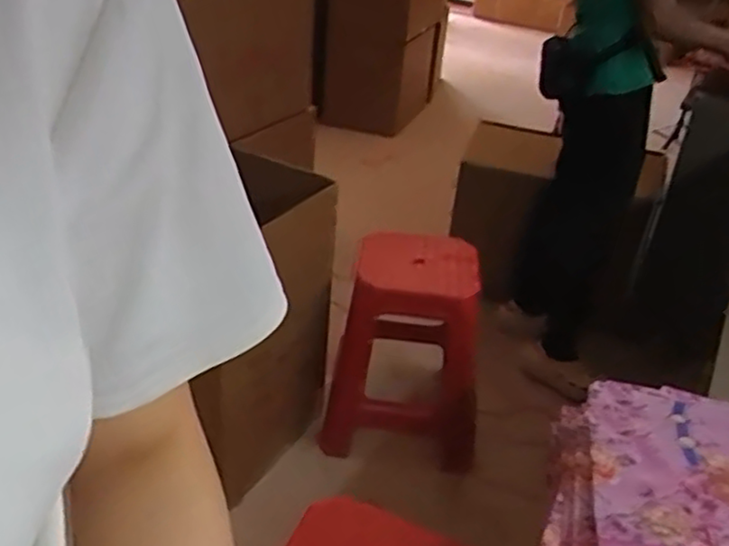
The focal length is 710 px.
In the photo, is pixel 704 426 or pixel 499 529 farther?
pixel 499 529

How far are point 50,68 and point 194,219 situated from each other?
105 millimetres

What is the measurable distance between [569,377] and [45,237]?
1.892 metres

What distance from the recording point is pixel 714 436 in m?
0.610

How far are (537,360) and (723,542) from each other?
1.612 m

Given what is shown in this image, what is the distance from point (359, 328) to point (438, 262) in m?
0.257

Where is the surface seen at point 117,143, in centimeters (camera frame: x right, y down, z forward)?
(-8.2, -4.3, 23.4)

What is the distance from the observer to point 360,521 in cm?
101.2

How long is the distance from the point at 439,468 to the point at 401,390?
0.394 m

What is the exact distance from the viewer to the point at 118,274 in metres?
0.260

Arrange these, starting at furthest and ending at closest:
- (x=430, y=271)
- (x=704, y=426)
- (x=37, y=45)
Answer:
(x=430, y=271) → (x=704, y=426) → (x=37, y=45)

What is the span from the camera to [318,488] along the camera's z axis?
1.718 metres

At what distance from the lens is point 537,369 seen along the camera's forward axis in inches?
82.99

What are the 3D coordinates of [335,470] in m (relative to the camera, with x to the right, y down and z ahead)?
(-0.072, 0.482, 1.733)

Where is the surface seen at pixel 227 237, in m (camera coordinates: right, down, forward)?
(-0.061, -0.016, 0.316)

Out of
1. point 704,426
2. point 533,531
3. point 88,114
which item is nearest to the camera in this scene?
point 88,114

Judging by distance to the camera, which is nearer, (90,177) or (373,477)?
(90,177)

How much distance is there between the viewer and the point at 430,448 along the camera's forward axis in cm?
179.0

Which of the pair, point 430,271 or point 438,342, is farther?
point 438,342

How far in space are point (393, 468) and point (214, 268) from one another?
59.80 inches

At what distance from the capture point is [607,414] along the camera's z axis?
0.658 meters

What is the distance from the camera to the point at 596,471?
0.590m

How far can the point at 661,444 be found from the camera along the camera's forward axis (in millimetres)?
604
